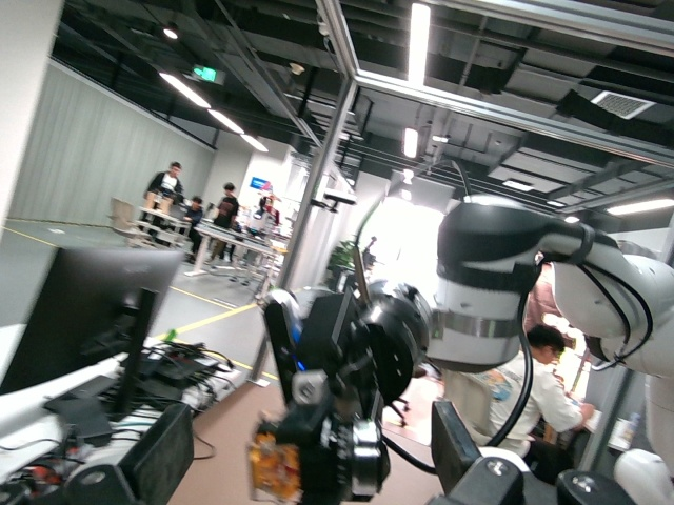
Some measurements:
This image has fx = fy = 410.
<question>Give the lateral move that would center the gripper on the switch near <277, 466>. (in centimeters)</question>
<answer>2.8 cm left.</answer>
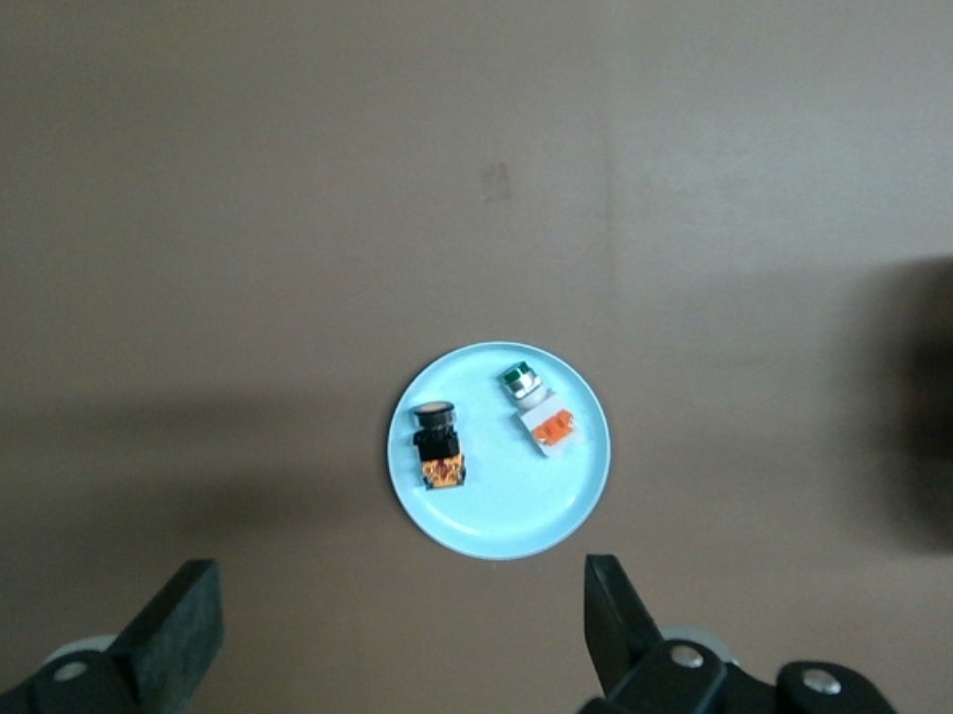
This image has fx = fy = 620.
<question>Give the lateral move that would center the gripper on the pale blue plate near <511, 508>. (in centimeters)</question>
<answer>6.5 cm right.</answer>
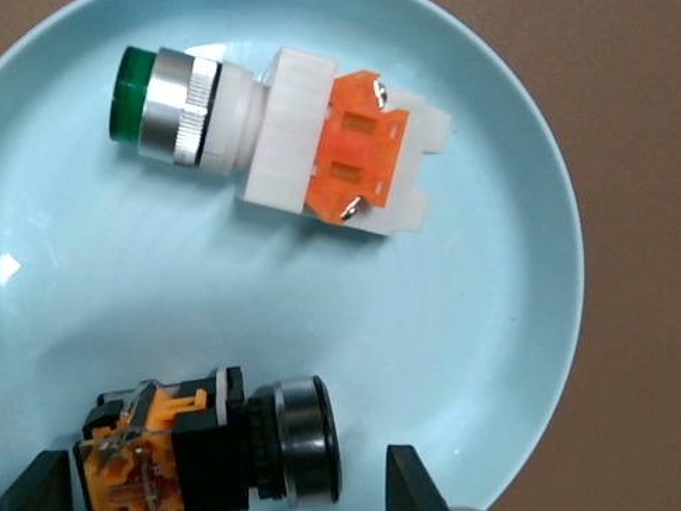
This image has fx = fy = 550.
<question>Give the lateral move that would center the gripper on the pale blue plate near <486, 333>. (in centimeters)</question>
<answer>8.0 cm right.</answer>
